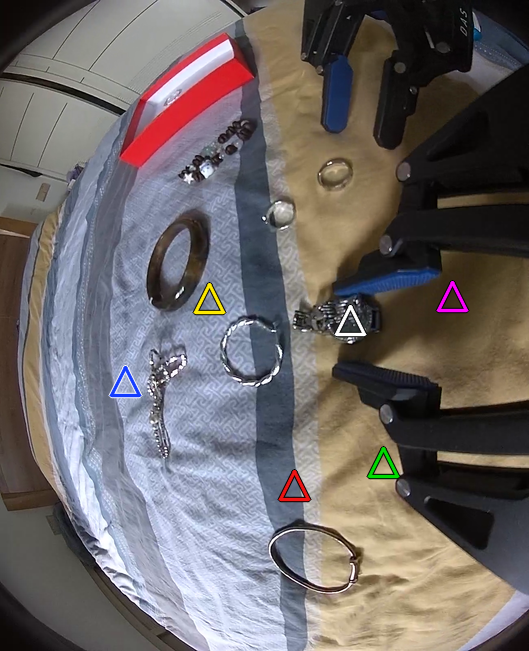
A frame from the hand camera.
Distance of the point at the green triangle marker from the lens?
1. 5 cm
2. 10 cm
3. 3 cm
2. 10 cm
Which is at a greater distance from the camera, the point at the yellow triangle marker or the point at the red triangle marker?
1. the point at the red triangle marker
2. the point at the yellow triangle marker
2. the point at the yellow triangle marker
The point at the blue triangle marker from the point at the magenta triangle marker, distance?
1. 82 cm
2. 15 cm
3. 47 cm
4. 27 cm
4. 27 cm
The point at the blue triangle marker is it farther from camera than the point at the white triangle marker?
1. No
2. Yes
2. Yes
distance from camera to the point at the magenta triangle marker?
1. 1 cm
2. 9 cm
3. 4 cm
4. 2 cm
2. 9 cm
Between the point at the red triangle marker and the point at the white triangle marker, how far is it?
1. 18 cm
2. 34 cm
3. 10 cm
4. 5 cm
3. 10 cm
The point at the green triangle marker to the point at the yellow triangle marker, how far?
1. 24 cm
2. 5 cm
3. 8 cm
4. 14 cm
4. 14 cm
